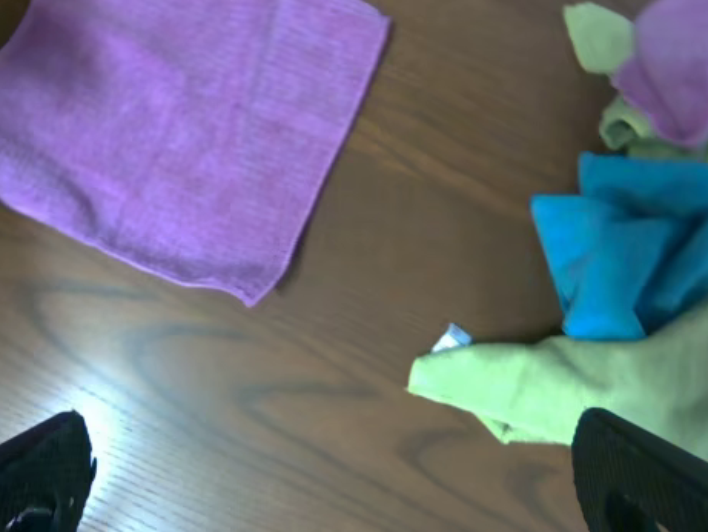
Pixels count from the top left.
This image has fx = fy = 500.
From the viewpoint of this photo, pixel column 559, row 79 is 47cm away.
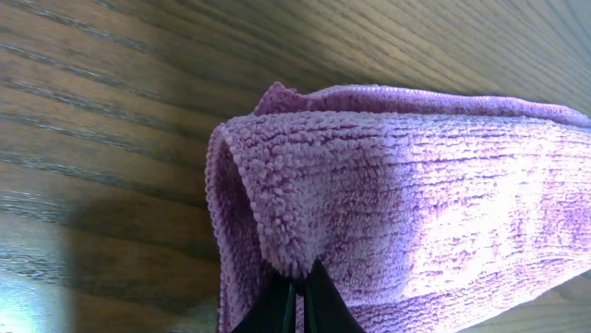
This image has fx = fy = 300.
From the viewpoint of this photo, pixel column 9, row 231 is 8cm away.
